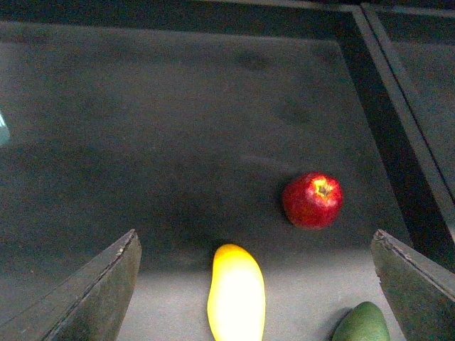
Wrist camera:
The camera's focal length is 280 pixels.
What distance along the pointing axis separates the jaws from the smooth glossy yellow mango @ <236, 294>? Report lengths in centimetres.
The gripper's remaining advance to be level with the smooth glossy yellow mango @ <236, 294> is 11.7 cm.

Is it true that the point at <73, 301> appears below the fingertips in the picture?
Yes.

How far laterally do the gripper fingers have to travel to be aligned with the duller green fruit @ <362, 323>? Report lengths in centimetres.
Lining my fingers up with the duller green fruit @ <362, 323> takes a sideways move of 13.8 cm right.

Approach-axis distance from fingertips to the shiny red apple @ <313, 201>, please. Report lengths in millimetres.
Along the gripper's pointing direction, the shiny red apple @ <313, 201> lies ahead of the fingertips by 196 mm.

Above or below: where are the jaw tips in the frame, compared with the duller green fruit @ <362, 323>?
The jaw tips appear above the duller green fruit @ <362, 323> in the frame.

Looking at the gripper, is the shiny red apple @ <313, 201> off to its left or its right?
The shiny red apple @ <313, 201> lies to the gripper's right.

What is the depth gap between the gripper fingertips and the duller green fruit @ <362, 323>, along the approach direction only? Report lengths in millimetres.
For the fingertips to be even with the duller green fruit @ <362, 323>, the arm must advance 106 mm.

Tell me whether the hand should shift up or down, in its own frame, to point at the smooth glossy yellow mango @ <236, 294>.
In the gripper's frame, the vertical direction toward the smooth glossy yellow mango @ <236, 294> is down.

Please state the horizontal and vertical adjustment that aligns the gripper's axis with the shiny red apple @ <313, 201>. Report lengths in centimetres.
The alignment correction needed for the shiny red apple @ <313, 201> in the gripper's frame is 9.1 cm right and 12.4 cm down.

